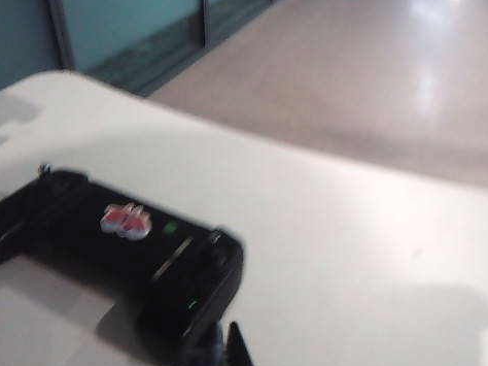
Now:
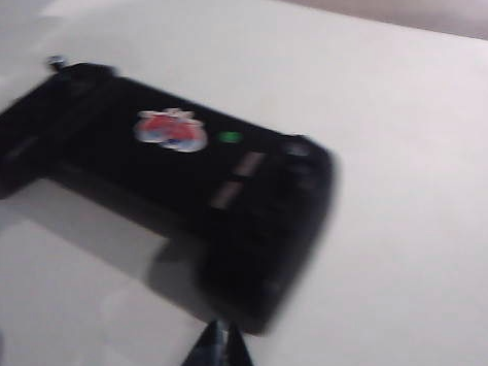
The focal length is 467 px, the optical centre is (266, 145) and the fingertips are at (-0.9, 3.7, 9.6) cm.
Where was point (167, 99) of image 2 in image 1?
[124, 199]
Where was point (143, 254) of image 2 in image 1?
[96, 312]
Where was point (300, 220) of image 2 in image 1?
[212, 287]
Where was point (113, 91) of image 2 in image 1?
[84, 191]
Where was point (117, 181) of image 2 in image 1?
[83, 257]
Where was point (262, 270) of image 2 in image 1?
[181, 323]
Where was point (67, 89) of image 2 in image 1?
[49, 188]
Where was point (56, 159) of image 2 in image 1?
[35, 239]
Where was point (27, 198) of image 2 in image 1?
[7, 269]
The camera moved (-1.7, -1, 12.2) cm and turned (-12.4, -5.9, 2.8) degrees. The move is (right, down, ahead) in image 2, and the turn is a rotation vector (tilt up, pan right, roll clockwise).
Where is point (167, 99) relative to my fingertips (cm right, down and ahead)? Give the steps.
Match in image 1: (124, 199)
Lens distortion: small
Corrected for the turn = (124, 199) rotated by (12.4, 5.9, -2.8) degrees = (176, 103)
Disparity in x = 176 − 167 = 9 px, too small to triangulate
Depth ≈ 31.3 cm
Right of the camera = (x − centre x) × depth / focal length = (167 − 266) × 31.3 / 467 = -6.6 cm
Down from the camera = (y − centre y) × depth / focal length = (99 − 145) × 31.3 / 467 = -3.1 cm
Offset = (right, down, depth) − fingertips = (-6.6, -3.1, 31.3) − (-0.9, 3.7, 9.6) = (-5.7, -6.8, 21.7) cm
Between the fingers? no
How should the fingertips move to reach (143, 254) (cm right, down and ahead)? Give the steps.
Match in image 1: (96, 312)
Lens distortion: small
Corrected for the turn = (96, 312) rotated by (12.4, 5.9, -2.8) degrees = (161, 208)
Disparity in y = 208 − 254 = -46 px
Pixels from centre = 208 − 145 = 63 px
Depth = (focal length × move down − pixels from centre × move ahead) / disparity = (467 × (-1) − 63 × 12.2) / (-46) = (-467 − 768.6) / (-46) = -1235.6 / (-46) = 26.9 cm
Right of the camera = (x − centre x) × depth / focal length = (143 − 266) × 26.9 / 467 = -7.1 cm
Down from the camera = (y − centre y) × depth / focal length = (254 − 145) × 26.9 / 467 = 6.3 cm
Offset = (right, down, depth) − fingertips = (-7.1, 6.3, 26.9) − (-0.9, 3.7, 9.6) = (-6.2, 2.6, 17.3) cm
Between the fingers? no
